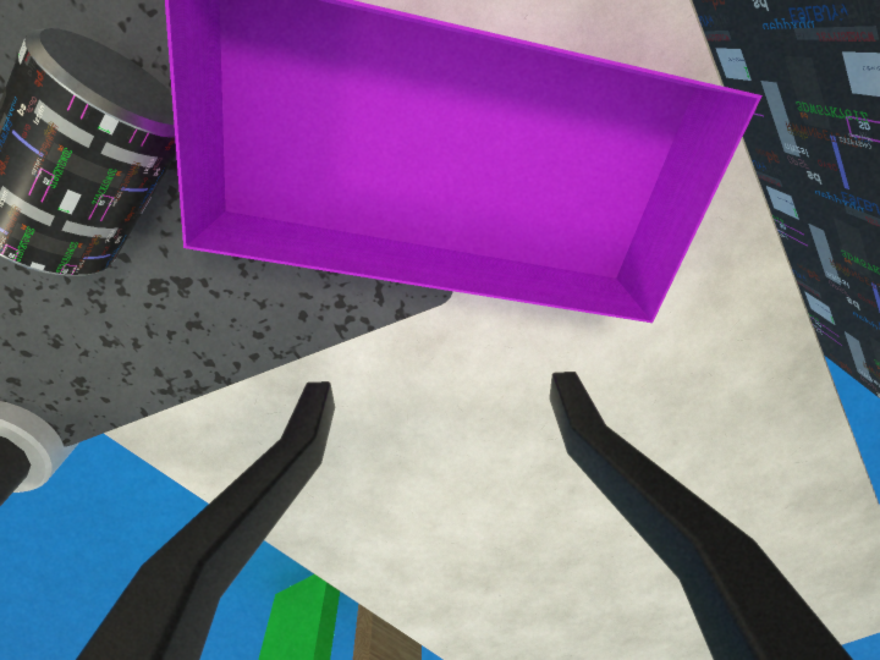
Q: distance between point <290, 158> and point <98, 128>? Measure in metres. 0.102
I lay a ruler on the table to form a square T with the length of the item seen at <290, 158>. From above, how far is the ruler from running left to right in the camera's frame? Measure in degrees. 75
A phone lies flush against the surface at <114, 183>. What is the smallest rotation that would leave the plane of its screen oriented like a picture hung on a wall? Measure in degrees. 43
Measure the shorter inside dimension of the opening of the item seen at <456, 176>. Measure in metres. 0.128
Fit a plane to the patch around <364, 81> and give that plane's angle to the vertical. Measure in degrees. 90
